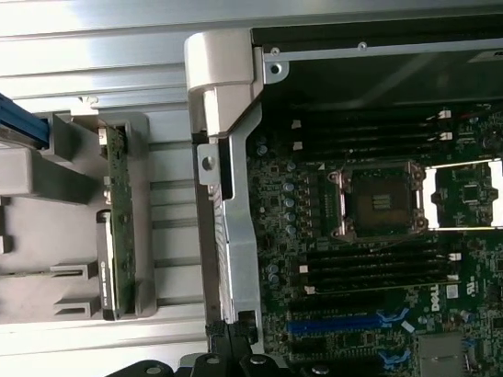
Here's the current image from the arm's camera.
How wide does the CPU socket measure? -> 0.084 metres
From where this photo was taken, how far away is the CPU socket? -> The CPU socket sits about 0.354 metres away.
